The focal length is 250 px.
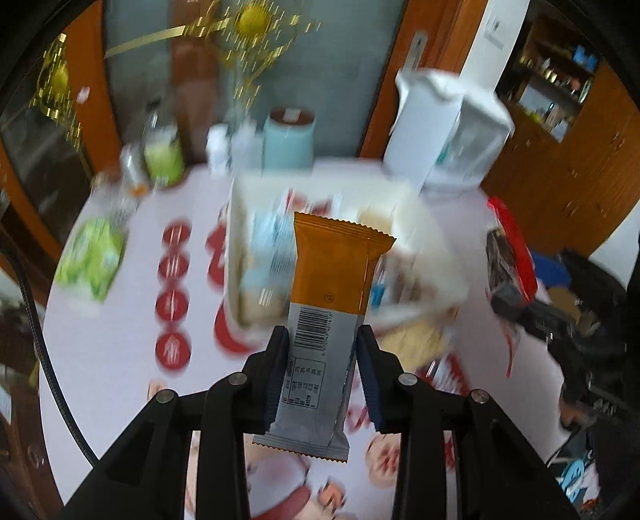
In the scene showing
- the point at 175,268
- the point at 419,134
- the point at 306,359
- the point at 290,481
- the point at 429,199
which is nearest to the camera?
the point at 306,359

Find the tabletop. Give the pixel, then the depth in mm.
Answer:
[120, 360], 247 mm

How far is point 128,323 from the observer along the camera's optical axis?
278 mm

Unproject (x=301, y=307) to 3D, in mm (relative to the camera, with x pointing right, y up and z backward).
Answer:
(-8, -17, -112)

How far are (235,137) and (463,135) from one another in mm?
456

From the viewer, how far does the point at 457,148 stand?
1.388 feet

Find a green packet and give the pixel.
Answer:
(90,260)

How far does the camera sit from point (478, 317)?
389mm

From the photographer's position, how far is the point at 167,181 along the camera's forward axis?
0.398 metres

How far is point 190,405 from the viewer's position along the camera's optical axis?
61 mm

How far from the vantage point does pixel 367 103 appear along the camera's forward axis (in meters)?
0.481

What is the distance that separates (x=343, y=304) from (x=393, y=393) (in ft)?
0.164

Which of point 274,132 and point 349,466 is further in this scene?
point 274,132

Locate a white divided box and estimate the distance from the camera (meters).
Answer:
[400,192], 0.426 meters

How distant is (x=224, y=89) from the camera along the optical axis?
370 millimetres

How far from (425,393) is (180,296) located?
1.138 feet

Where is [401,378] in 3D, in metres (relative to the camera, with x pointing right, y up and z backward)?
(0.027, -0.034, -0.071)

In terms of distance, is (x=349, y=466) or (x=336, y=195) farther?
(x=336, y=195)

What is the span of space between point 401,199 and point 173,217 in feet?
1.403

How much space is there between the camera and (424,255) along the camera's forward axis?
0.393 meters
